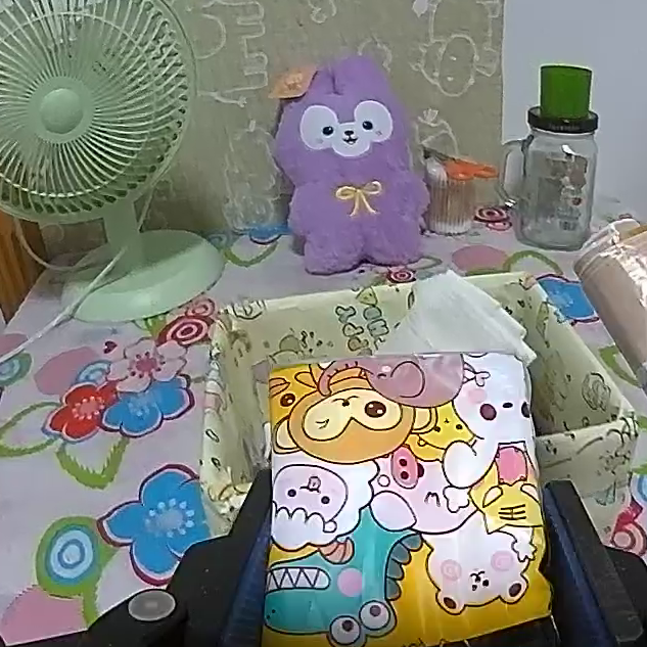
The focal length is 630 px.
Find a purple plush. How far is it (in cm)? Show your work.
Position in the image: (347, 169)
Opposite edges: (286, 175), (411, 154)
Apparent size = sqrt((411 - 286)^2 + (175 - 154)^2) = 127 px
Actual size: about 12.6 cm
Depth = focal length * actual size / apparent size = 630 * 12.6 / 127 = 62.5 cm
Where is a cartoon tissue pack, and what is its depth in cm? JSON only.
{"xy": [403, 511], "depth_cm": 10.2}
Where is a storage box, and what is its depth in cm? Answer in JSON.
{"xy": [587, 404], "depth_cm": 31.3}
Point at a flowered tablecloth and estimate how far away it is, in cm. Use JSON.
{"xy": [65, 429], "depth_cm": 41.6}
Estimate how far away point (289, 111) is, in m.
0.603
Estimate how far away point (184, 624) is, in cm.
7.3
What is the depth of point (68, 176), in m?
0.432
